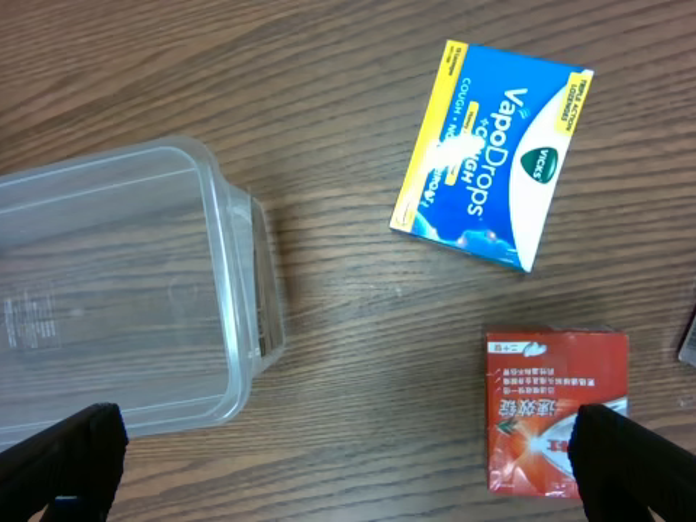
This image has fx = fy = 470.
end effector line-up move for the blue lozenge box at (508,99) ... Right 9.0 centimetres, up 4.4 centimetres
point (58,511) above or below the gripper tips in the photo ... Below
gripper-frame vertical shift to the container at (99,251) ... Down 6.3 centimetres
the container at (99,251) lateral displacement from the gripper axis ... Left 17.4 centimetres
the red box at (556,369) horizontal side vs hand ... Right
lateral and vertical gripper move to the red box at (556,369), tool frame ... Right 11.3 centimetres, down 8.4 centimetres
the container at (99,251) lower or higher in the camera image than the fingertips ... Higher
